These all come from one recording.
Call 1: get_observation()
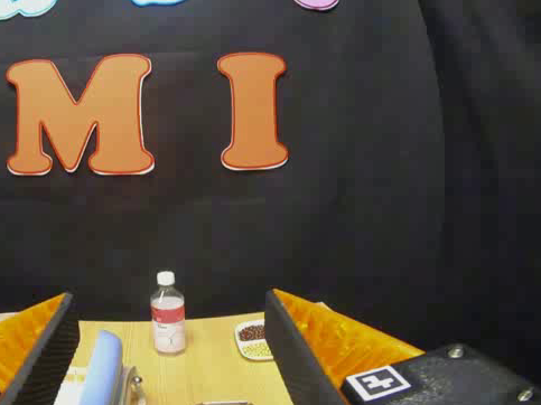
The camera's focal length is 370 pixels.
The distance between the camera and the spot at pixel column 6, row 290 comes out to 0.713 metres.
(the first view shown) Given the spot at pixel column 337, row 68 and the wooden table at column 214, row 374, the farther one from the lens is the spot at pixel column 337, row 68.
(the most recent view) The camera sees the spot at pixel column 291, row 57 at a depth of 0.801 metres.
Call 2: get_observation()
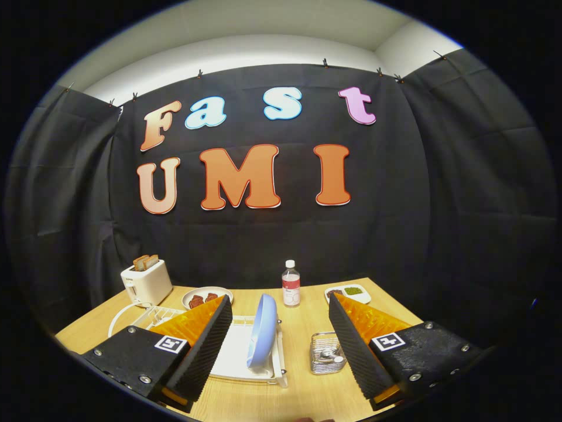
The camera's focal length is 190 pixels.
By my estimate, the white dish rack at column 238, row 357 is 0.316 metres from the camera.
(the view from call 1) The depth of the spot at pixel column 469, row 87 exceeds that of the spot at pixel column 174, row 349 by 0.202 metres.
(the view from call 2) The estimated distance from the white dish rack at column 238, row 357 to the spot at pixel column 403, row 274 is 0.842 metres.
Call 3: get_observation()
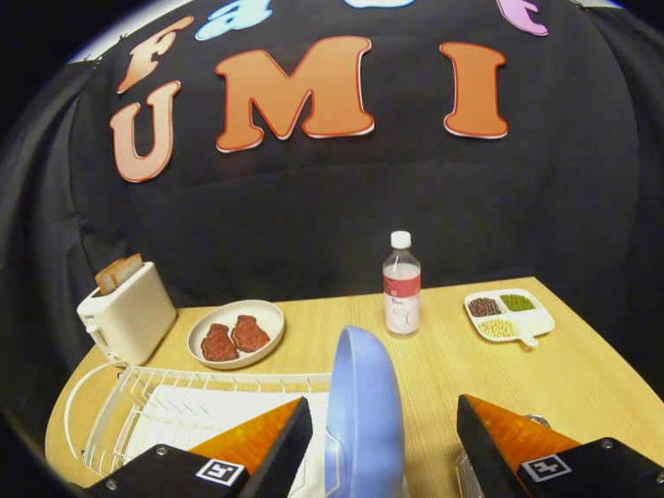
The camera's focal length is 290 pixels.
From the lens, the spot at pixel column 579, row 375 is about 0.258 metres away.
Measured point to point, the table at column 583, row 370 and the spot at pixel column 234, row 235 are 0.764 metres apart.
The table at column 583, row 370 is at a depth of 0.264 metres.
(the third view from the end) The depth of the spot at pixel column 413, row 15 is 0.820 metres.
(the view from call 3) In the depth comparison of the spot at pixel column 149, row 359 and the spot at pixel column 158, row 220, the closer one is the spot at pixel column 149, row 359.
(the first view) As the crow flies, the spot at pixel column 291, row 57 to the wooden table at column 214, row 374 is 0.770 metres.
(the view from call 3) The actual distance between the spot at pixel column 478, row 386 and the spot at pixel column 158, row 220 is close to 0.828 metres.
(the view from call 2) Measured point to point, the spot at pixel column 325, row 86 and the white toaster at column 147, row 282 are 1.248 metres apart.
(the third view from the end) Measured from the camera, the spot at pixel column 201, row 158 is 0.779 metres away.
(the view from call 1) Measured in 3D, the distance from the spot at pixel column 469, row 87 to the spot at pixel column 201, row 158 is 0.697 metres.
